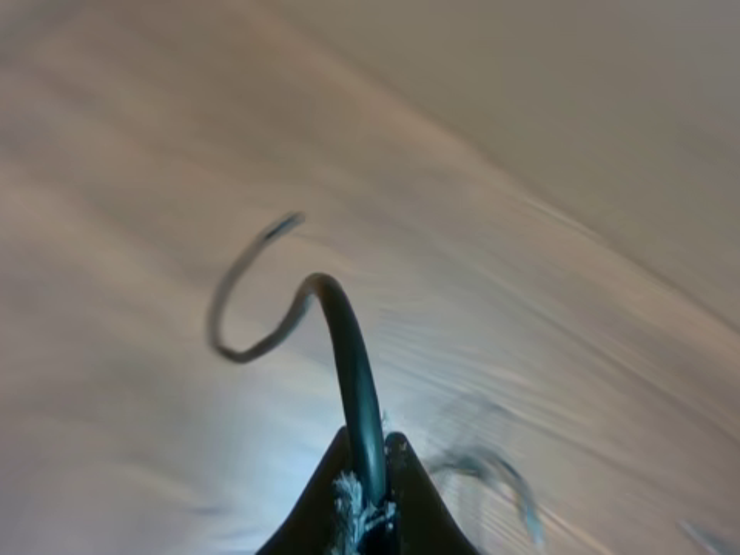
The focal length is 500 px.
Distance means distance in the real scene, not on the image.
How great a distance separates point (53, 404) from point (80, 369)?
37mm

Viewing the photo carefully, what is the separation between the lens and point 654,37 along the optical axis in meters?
0.485

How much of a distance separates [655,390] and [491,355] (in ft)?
0.793

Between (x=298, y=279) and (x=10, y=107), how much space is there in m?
0.356

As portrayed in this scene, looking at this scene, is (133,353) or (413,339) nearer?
(133,353)

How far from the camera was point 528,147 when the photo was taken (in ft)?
2.150

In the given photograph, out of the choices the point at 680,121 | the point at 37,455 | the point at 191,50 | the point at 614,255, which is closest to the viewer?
the point at 37,455

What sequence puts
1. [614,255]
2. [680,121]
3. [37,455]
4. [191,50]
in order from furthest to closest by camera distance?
1. [614,255]
2. [191,50]
3. [680,121]
4. [37,455]

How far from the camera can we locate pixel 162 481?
1.513 feet

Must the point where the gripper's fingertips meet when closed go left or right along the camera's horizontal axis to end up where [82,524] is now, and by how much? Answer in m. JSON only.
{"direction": "left", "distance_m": 0.249}

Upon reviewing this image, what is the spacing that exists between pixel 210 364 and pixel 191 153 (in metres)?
0.244

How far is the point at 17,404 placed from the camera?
0.450 metres

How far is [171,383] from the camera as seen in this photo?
491mm

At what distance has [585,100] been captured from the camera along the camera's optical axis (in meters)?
0.569

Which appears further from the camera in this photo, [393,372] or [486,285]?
[486,285]

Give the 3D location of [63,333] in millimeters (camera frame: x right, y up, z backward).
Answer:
(-290, -53, -479)

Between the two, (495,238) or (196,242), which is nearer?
(196,242)

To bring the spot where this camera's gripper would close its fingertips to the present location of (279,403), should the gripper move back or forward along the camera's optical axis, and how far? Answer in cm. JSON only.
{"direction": "forward", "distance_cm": 41.7}

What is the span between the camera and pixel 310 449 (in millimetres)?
505

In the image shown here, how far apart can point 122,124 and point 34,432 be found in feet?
1.089

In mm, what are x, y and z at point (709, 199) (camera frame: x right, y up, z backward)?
(407, 93, -585)

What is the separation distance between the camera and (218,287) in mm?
534

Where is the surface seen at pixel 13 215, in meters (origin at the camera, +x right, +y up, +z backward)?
(-0.355, 0.062, -0.502)

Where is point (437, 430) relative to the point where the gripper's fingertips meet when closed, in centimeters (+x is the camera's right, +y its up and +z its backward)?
(7.3, -13.4, -45.2)

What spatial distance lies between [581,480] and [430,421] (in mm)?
198

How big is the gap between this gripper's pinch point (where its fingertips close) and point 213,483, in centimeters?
43.5

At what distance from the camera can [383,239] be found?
0.608m
